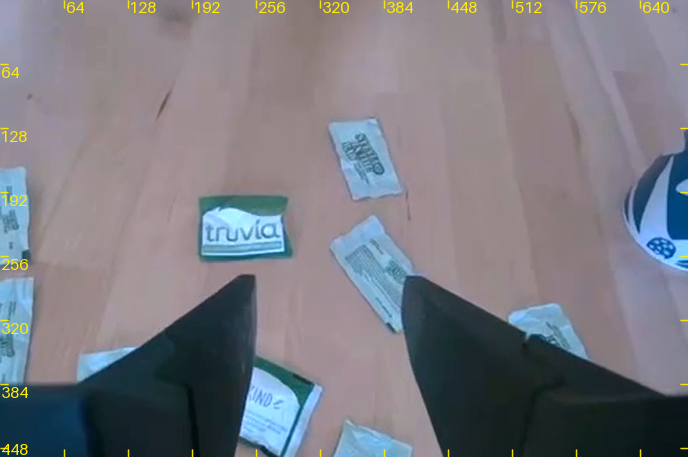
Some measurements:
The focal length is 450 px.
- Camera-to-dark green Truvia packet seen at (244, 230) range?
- 10.1 inches
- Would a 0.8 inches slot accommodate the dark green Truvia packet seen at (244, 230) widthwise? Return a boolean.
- False
